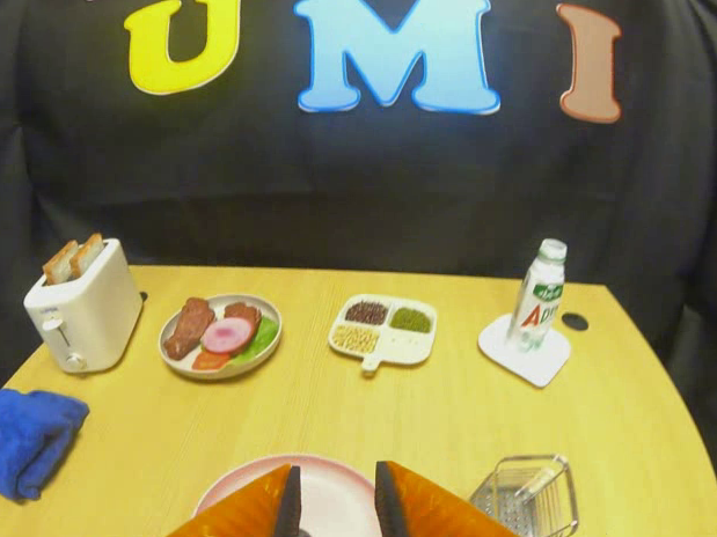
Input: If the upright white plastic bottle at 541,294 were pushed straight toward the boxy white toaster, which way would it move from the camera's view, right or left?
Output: left
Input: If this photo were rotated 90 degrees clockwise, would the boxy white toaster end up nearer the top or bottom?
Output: top
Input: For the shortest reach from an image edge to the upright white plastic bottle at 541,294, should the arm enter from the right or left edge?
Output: right
